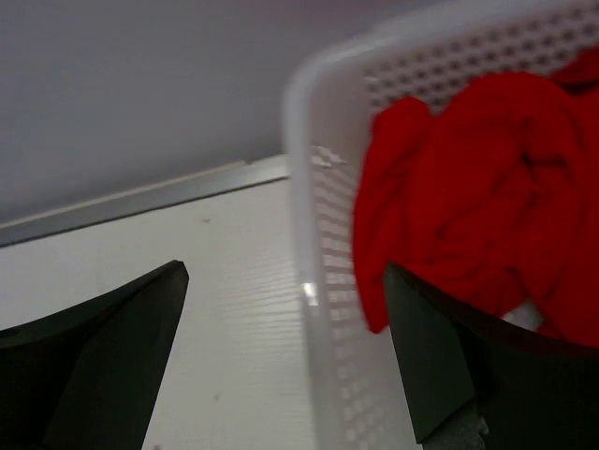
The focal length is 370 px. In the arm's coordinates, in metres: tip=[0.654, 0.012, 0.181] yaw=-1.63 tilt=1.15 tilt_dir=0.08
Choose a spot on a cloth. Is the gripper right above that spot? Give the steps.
Cloth: at (477, 197)
Where the gripper would land: (319, 284)
Offset right in the image: about 0.091 m
Offset up in the image: about 0.055 m
Image right, in the arm's axes = (cos(yaw), sin(yaw)) = (cos(-1.63), sin(-1.63)) = (-0.059, -0.998)
Image up, in the arm's axes = (-sin(yaw), cos(yaw)) = (0.998, -0.059)
Move = offset right * image right + offset up * image up = 0.091 * (-0.059, -0.998) + 0.055 * (0.998, -0.059) = (0.050, -0.094) m
Goal = tip + move = (0.654, 0.012) + (0.050, -0.094) = (0.704, -0.082) m
Length of the move = sqrt(0.050^2 + (-0.094)^2) = 0.106 m
Lined up (within 0.02 m)? 0.106 >= 0.02, so no
